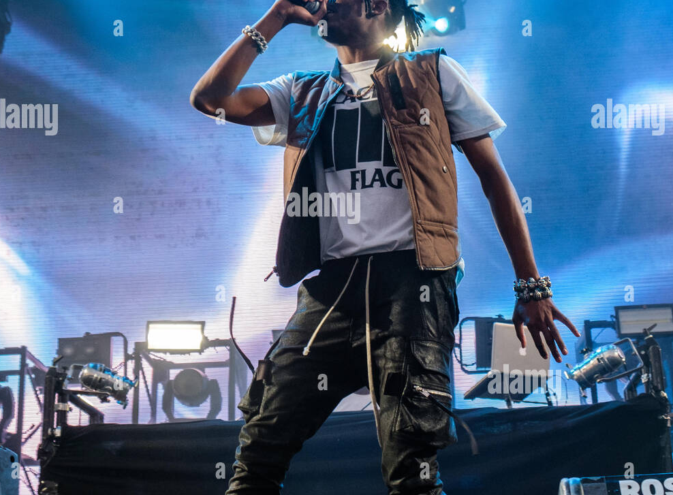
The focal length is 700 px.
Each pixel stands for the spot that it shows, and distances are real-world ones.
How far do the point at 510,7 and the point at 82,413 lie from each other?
18.2 feet

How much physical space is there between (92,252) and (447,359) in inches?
199

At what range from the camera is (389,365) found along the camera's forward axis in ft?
5.66

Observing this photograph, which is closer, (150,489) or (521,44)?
(150,489)

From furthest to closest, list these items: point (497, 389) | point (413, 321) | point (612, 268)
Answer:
point (612, 268) → point (497, 389) → point (413, 321)

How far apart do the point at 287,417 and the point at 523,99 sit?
5140 mm

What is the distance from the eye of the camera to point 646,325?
5.62 m

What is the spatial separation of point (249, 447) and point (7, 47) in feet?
18.1

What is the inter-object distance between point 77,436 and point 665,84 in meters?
5.29

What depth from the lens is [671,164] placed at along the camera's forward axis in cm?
621

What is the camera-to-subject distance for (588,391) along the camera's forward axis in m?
6.77

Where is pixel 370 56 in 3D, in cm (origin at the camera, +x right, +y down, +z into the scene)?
(11, -60, 220)

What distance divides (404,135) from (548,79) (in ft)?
15.5

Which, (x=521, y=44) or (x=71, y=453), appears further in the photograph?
(x=521, y=44)

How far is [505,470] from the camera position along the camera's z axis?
307 centimetres

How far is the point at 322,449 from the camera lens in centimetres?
316

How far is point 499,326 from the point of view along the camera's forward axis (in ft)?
17.2

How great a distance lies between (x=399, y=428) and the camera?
64.5 inches

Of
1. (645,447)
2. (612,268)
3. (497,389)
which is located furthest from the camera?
(612,268)

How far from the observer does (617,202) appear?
620 centimetres

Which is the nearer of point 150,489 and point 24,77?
point 150,489

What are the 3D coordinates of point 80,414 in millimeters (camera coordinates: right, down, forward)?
(-2274, 1485, 6144)

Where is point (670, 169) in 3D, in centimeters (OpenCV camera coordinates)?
(296, -69, 620)
